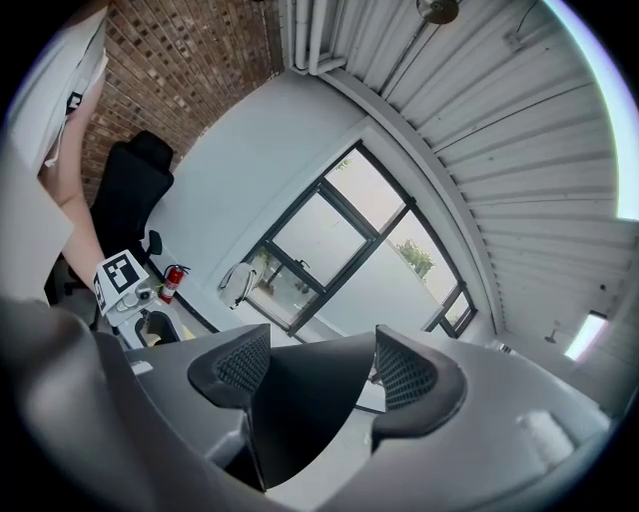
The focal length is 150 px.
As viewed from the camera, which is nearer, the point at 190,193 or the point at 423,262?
the point at 190,193

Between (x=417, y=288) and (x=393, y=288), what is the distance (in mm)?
407

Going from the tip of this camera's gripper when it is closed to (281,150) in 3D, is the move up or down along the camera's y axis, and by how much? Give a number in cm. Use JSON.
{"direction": "up", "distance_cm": 95.2}

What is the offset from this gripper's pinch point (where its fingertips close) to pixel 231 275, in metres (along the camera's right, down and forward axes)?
(-0.804, 0.149, 1.123)

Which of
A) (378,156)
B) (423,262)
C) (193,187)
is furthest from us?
(423,262)

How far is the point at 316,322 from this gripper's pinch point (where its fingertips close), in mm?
1852

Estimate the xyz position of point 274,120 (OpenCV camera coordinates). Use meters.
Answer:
(-0.438, -1.224, 1.095)

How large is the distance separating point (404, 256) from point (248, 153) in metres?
2.02

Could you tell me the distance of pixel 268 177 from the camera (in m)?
1.18

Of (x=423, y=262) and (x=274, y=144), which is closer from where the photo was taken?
(x=274, y=144)

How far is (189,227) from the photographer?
115.1 centimetres

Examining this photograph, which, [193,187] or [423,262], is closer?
[193,187]

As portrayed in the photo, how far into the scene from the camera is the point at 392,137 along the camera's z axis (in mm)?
1208

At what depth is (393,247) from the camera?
5.551 feet

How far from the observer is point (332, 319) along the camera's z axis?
1739 millimetres

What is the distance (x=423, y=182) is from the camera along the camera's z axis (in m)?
1.31

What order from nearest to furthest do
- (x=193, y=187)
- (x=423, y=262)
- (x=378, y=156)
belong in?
(x=193, y=187)
(x=378, y=156)
(x=423, y=262)

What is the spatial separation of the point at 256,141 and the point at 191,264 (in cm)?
130.7

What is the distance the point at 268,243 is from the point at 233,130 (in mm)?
1168

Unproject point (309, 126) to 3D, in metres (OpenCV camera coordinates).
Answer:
(-0.114, -1.157, 1.141)

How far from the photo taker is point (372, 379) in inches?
76.53

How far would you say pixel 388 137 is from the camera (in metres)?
1.21

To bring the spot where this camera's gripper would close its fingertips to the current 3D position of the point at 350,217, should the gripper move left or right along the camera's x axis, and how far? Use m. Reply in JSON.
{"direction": "right", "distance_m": 0.317}

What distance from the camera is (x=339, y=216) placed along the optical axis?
1.56m

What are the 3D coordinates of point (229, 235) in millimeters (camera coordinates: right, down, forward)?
(-817, -155, 1210)

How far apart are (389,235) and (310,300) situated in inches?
46.90

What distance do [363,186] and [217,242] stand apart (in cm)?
159.8
